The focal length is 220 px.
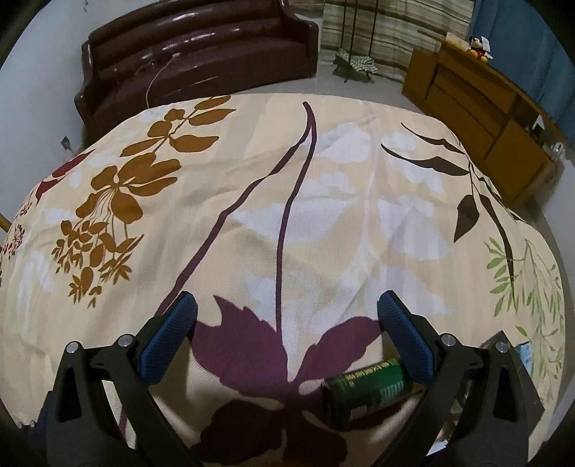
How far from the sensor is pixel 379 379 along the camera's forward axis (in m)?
0.074

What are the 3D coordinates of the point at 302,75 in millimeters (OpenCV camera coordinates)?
(121, -1295, 1506)

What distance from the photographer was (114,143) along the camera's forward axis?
0.218 metres

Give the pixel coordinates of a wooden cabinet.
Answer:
[478, 119]

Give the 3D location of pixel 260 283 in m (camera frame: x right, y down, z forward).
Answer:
(-0.015, 0.027, 0.115)

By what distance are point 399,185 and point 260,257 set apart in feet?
0.430

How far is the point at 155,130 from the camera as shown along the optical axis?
0.736 feet

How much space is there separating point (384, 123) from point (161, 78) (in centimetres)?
148.7

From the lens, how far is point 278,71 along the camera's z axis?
54.50 inches

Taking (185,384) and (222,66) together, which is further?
(222,66)

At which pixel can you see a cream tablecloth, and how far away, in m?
(323, 223), 0.133 m

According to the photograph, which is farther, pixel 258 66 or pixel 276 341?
pixel 258 66

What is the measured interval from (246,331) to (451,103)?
1.773 metres

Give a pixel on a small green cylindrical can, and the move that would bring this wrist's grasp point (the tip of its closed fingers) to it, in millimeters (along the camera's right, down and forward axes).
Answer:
(370, 388), offset (33, 29, -58)

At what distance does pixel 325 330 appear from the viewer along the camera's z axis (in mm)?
102

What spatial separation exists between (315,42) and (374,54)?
2.110 ft

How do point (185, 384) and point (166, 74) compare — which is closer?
point (185, 384)

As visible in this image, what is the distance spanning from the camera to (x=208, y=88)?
1.241m

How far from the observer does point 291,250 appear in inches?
4.87

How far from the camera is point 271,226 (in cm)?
13.0
